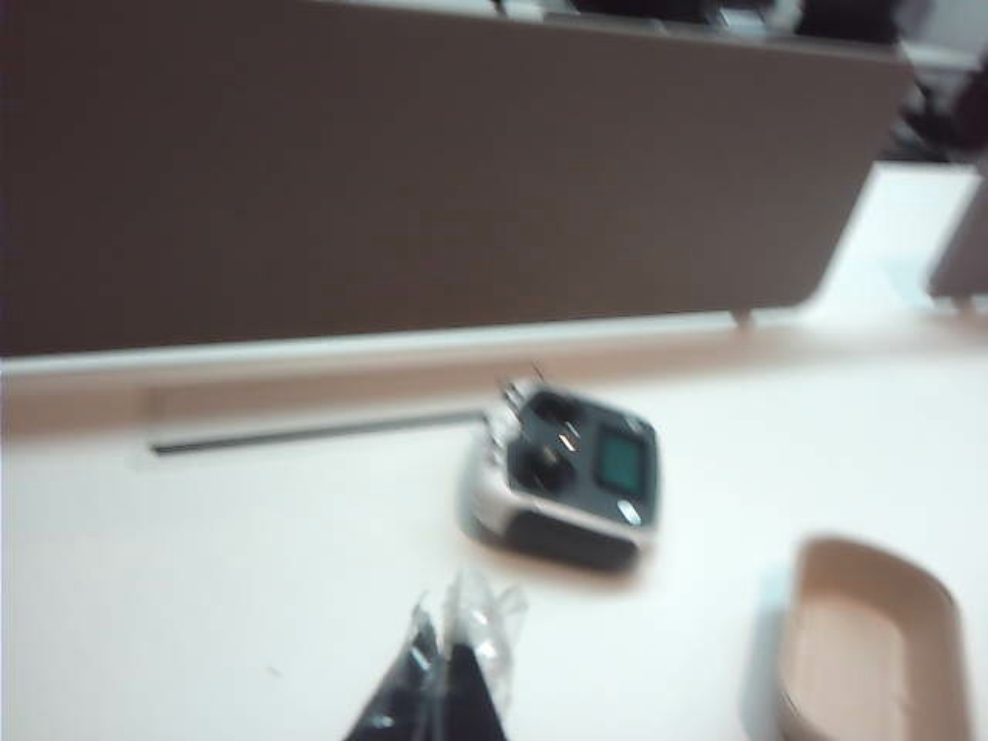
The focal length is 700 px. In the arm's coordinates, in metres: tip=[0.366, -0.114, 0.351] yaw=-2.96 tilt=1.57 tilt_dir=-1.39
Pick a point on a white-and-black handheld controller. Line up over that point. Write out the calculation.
White-and-black handheld controller: at (567, 479)
Going straight down, the gripper lands: below the image
Gap right in the image: about 0.076 m
Gap up in the image: about 0.364 m
Image right, in the arm's axes = (cos(yaw), sin(yaw)) = (cos(-2.96), sin(-2.96)) = (-0.984, -0.181)
Image up, in the arm's axes = (-sin(yaw), cos(yaw)) = (0.181, -0.984)
Move = gap right * image right + gap up * image up = 0.076 * (-0.984, -0.181) + 0.364 * (0.181, -0.984) = (-0.009, -0.372) m
Target = tip + move = (0.366, -0.114) + (-0.009, -0.372) = (0.357, -0.486) m
Distance to move = sqrt((-0.009)^2 + (-0.372)^2) = 0.372 m
Already lined up (within 0.02 m)? 0.372 >= 0.02, so no
